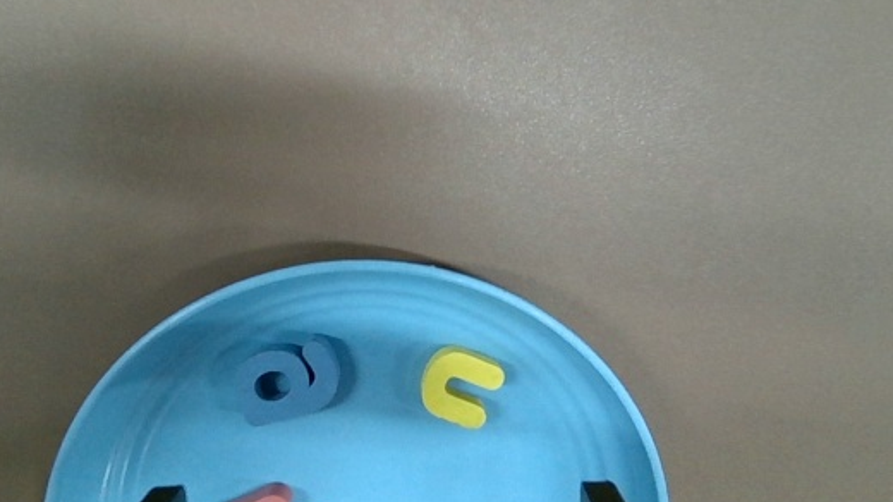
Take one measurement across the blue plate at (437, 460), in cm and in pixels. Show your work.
Actual span ≈ 18.0 cm
Edge pixels: (57, 460), (658, 460)
Span in the image = 658 - 57 = 601 px
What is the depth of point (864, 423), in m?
0.232
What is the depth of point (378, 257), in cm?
21.2
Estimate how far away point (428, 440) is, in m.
0.222
